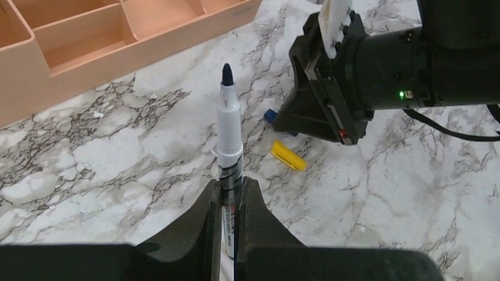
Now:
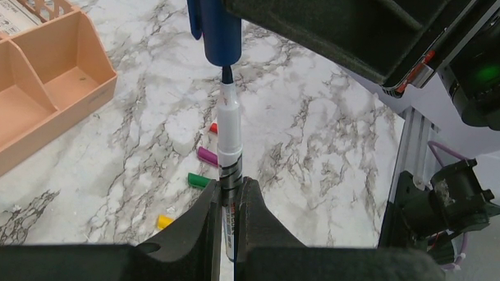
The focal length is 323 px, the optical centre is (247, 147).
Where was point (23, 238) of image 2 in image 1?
[153, 124]
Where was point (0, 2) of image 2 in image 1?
out of view
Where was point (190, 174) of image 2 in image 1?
hidden
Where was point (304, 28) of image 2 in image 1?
moved
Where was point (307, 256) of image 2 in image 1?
on the gripper
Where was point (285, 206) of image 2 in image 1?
[407, 175]
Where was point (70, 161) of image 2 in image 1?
[204, 68]
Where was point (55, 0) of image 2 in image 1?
out of view
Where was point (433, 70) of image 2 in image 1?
moved
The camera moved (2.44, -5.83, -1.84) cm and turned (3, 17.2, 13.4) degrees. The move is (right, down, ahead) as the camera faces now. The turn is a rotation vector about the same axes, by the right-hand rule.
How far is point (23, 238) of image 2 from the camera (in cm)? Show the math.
Same point in image 1: (153, 124)
Lens distortion: small
Without the rotation = (153, 124) rotated by (-3, -17.2, -13.4) degrees = (34, 177)
Disparity in y = 177 - 238 = -61 px
Pixels from centre = 177 - 147 = 30 px
Depth = (focal length * move down - pixels from centre * move ahead) / disparity = (323 * (-5.83) - 30 * (-1.84)) / (-61) = (-1883.09 - (-55.2)) / (-61) = -1827.89 / (-61) = 30.0 cm
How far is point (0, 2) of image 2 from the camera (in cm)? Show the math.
Same point in image 1: out of view, so can't triangulate
Depth ≈ 35.8 cm
